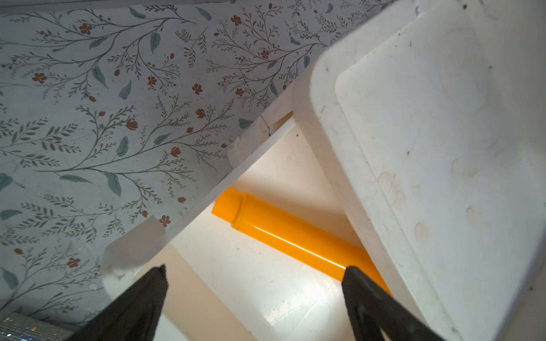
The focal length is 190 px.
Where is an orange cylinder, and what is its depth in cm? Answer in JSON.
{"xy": [289, 236], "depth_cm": 16.2}
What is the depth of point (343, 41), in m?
0.108
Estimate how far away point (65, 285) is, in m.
0.266
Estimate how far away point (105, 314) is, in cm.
6.5
